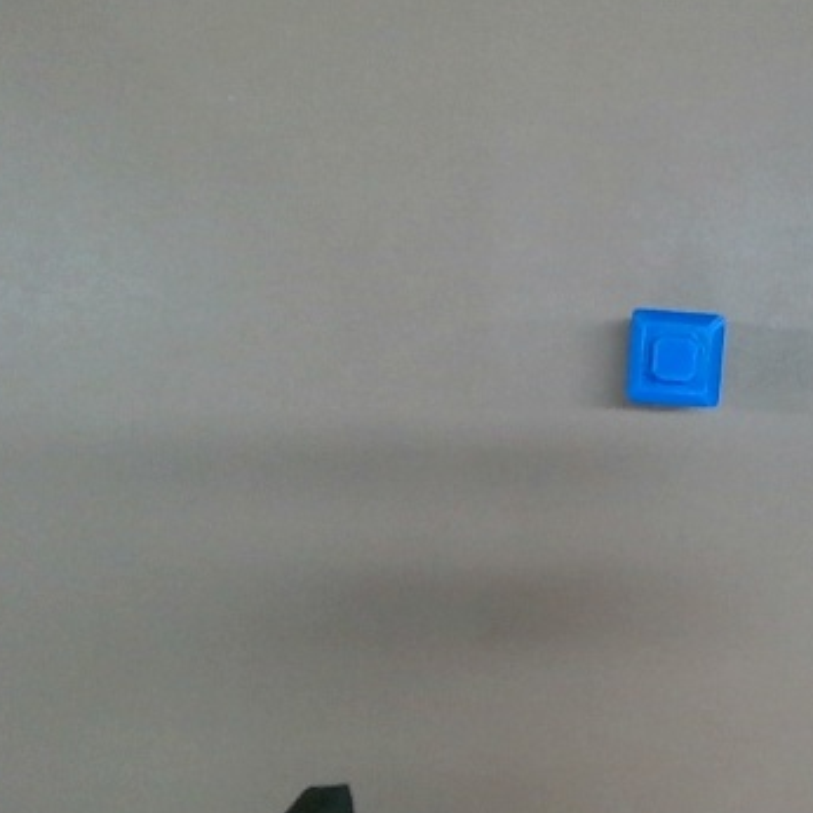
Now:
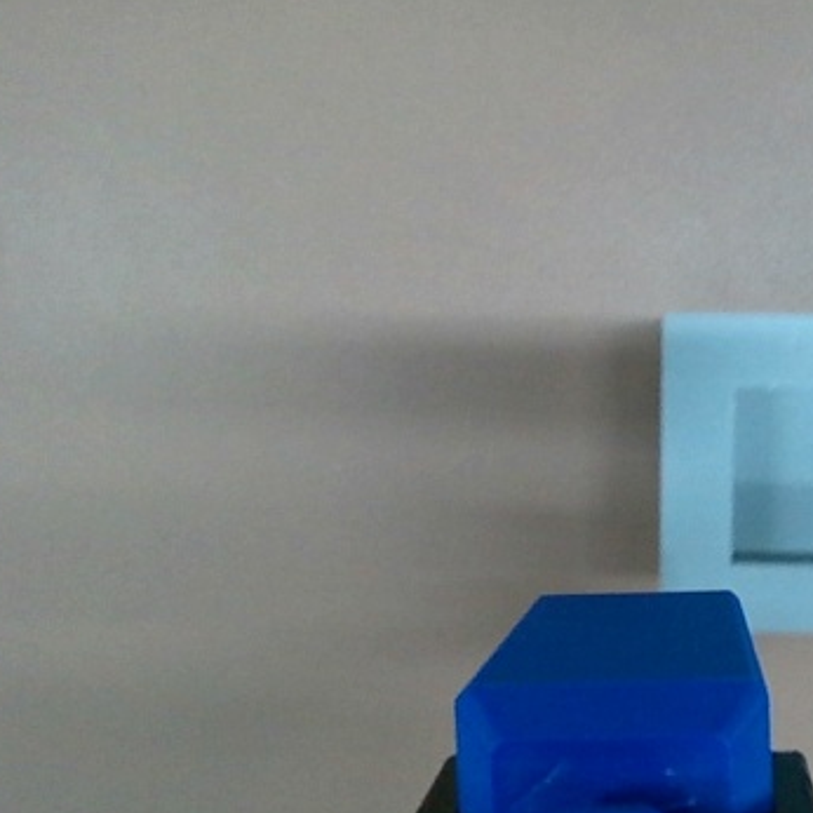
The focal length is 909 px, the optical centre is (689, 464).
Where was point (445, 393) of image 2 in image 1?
[804, 274]
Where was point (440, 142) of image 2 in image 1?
[804, 111]
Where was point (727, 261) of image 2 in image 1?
out of view
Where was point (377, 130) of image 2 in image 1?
[763, 104]
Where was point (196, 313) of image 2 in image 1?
[641, 225]
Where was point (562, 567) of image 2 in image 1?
out of view
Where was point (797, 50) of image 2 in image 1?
out of view
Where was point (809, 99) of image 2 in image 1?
out of view
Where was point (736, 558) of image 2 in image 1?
out of view
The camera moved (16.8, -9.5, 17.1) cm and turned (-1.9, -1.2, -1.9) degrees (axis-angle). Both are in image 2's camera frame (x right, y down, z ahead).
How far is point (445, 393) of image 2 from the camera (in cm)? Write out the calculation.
Match in image 1: (804, 274)
Lens distortion: small
Corrected for the turn = (804, 274) rotated by (1.9, 1.2, 1.9) degrees = (831, 246)
Disparity in x = 831 - 445 = 386 px
Pixels from centre = 831 - 689 = 142 px
Depth = (focal length * move right - pixels from centre * move ahead) / disparity = (909 * 16.8 - 142 * 17.1) / 386 = (15271.2 - 2428.2) / 386 = 12843 / 386 = 33.3 cm
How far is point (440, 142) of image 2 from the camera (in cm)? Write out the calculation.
Match in image 1: (804, 111)
Lens distortion: small
Corrected for the turn = (804, 111) rotated by (1.9, 1.2, 1.9) degrees = (837, 79)
Disparity in x = 837 - 440 = 397 px
Pixels from centre = 837 - 689 = 148 px
Depth = (focal length * move right - pixels from centre * move ahead) / disparity = (909 * 16.8 - 148 * 17.1) / 397 = (15271.2 - 2530.8) / 397 = 12740.4 / 397 = 32.1 cm
